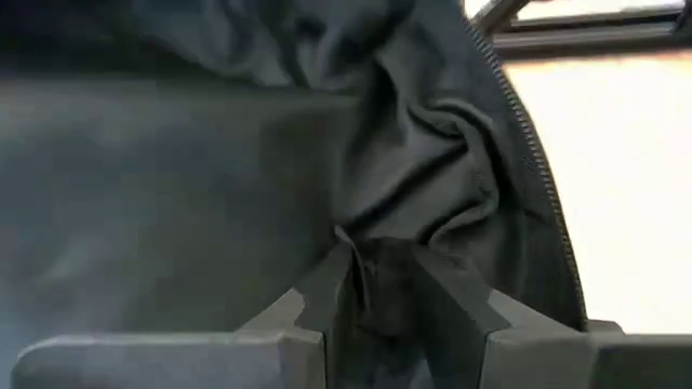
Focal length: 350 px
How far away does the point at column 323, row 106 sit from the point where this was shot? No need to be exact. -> Along the camera's viewing axis, the point at column 323, row 106 is 15 cm out.
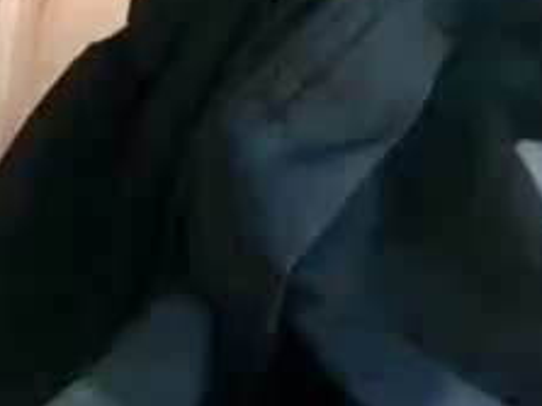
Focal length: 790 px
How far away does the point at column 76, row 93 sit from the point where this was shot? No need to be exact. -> Along the camera's viewing axis, the point at column 76, row 93 is 15 cm out.
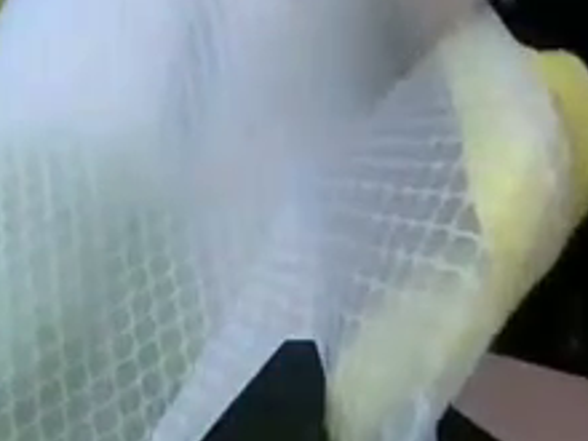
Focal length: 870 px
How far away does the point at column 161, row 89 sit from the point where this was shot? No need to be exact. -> Along the camera's viewing axis, the point at column 161, row 89 is 20 cm out.
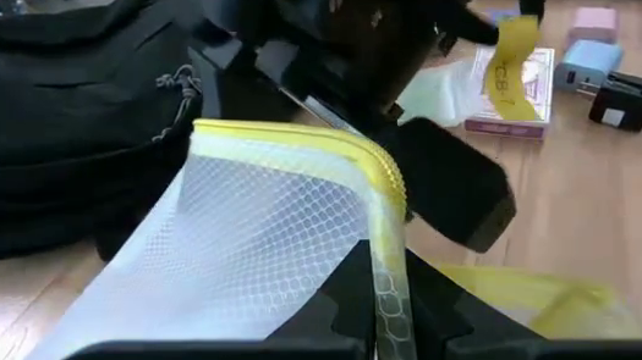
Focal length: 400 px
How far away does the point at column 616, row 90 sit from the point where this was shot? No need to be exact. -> Along the camera's viewing axis, the point at column 616, row 90 is 29 cm out.
